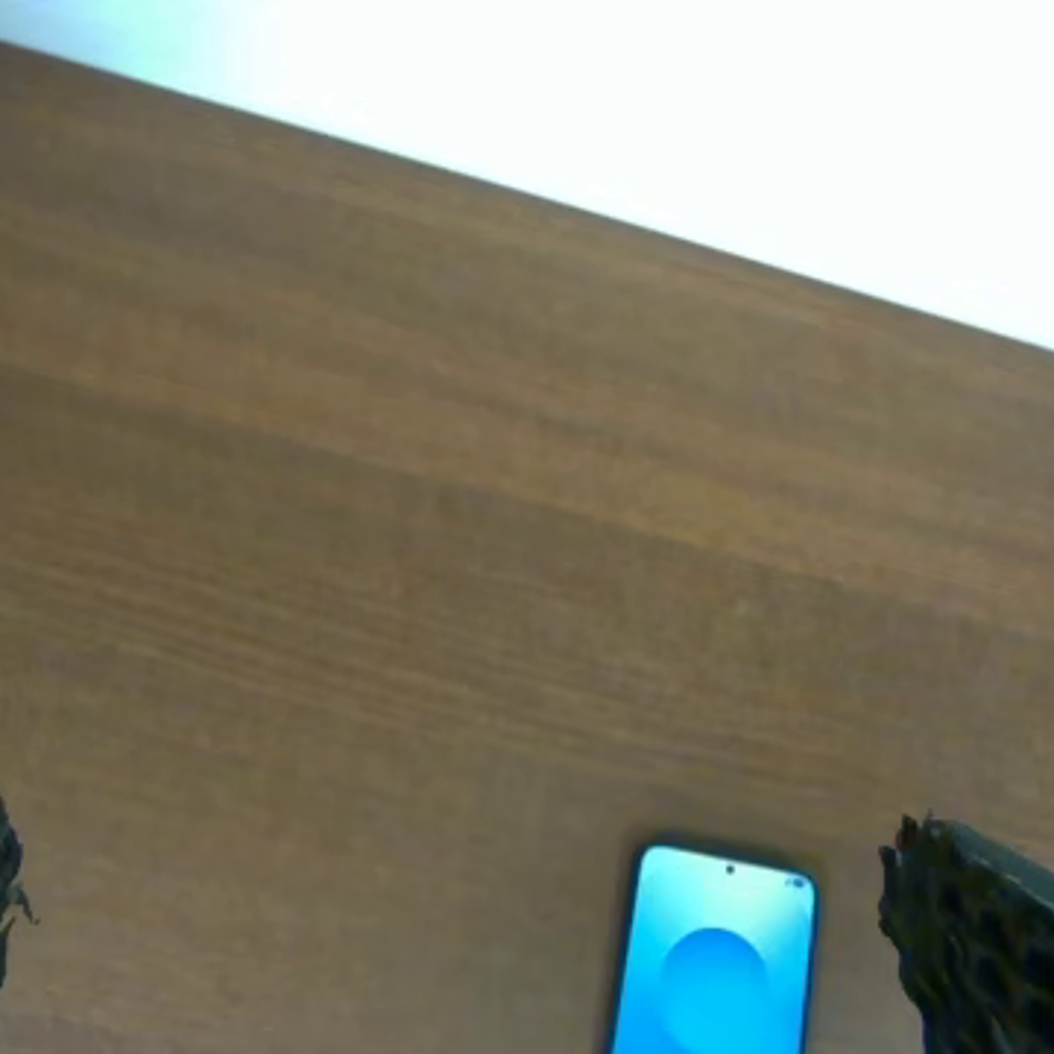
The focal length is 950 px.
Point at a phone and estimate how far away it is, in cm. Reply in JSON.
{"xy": [724, 909], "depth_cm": 37.2}
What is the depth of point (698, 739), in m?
0.398
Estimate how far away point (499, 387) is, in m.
0.426
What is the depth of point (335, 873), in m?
0.363
